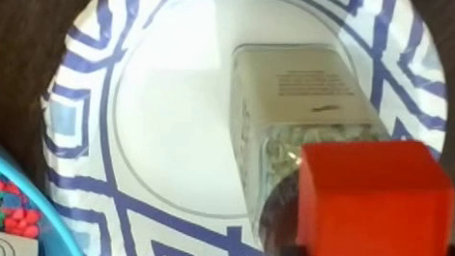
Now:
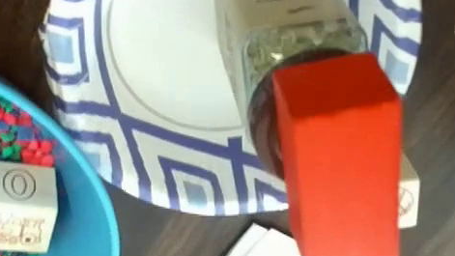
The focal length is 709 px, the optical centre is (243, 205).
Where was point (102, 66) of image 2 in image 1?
[104, 141]
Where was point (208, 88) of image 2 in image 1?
[213, 174]
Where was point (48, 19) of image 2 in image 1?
[53, 88]
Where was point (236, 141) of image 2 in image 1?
[235, 231]
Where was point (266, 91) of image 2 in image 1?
[283, 193]
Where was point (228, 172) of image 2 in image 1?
out of view
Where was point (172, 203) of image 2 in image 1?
out of view
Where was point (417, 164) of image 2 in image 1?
out of view
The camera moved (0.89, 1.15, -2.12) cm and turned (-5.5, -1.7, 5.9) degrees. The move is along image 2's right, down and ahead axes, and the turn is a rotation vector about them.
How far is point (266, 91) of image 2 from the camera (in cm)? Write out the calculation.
In image 1: (283, 193)
Lens distortion: small
With the camera's turn undone = (283, 193) rotated by (5.5, 1.7, -5.9) degrees = (299, 119)
Shift in x = 299 - 266 = 33 px
Pixels from centre = 299 - 243 = 56 px
Depth = (focal length · move right - pixels from centre · move ahead) / shift = (709 · 0.89 - 56 · (-2.12)) / 33 = (631.01 - (-118.72)) / 33 = 749.73 / 33 = 22.7 cm
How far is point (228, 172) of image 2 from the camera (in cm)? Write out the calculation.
In image 1: out of view, so can't triangulate
Depth by eye ≈ 33.2 cm
